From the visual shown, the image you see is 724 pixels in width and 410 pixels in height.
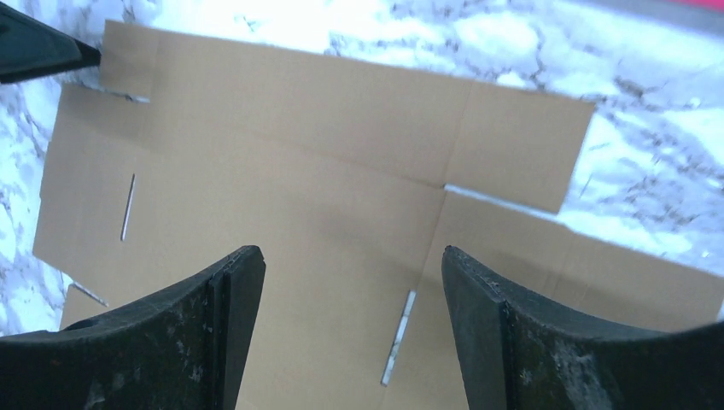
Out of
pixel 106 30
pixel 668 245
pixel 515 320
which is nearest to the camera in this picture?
pixel 515 320

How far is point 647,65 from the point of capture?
167mm

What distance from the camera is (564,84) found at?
7.11 inches

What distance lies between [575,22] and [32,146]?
49.6 cm

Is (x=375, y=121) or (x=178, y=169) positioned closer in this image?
(x=375, y=121)

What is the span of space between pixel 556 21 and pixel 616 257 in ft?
0.388

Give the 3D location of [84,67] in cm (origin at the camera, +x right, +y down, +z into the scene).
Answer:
(-24.6, -12.3, 32.2)

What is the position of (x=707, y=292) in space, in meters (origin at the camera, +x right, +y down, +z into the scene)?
(0.147, 0.037, 0.157)

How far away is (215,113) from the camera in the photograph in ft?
0.903

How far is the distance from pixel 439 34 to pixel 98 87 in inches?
12.38

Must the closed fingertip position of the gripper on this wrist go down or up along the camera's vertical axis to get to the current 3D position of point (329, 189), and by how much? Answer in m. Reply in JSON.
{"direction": "up", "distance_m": 0.030}

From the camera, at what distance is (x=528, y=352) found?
0.070 m

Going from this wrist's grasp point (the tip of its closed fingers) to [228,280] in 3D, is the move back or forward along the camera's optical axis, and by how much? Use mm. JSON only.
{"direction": "back", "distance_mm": 38}

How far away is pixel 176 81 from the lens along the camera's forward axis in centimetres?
29.3

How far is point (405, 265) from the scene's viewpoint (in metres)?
0.213

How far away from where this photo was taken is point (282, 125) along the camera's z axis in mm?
250

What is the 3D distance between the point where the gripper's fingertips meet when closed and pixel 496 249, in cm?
8.6

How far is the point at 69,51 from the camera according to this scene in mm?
246

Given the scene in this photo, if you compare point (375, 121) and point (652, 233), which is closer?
point (652, 233)

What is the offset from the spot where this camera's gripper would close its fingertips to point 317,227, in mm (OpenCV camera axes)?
(-25, -6, 88)

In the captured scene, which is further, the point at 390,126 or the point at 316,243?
the point at 316,243

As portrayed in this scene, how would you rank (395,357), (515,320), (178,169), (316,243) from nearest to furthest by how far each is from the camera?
(515,320) → (395,357) → (316,243) → (178,169)

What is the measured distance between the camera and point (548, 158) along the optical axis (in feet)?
0.601

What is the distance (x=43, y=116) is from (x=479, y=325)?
469mm

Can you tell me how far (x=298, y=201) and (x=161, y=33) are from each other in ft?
0.638

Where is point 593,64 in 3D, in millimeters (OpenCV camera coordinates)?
(110, -68, 175)

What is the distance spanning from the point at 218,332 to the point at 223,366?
0.037ft
